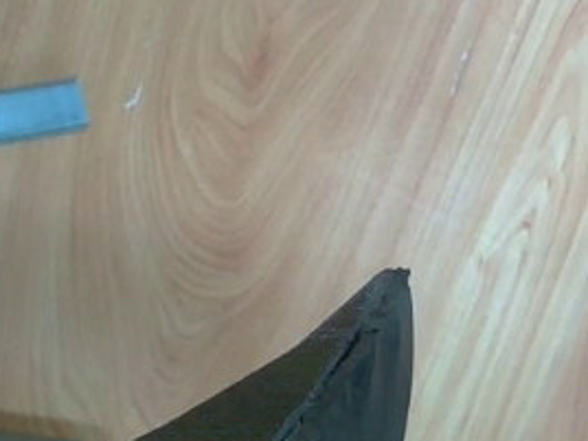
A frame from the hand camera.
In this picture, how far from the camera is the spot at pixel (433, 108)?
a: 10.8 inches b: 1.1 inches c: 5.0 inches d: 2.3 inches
a

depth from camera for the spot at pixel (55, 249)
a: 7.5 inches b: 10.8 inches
b

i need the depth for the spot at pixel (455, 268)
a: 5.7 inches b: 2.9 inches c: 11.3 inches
c

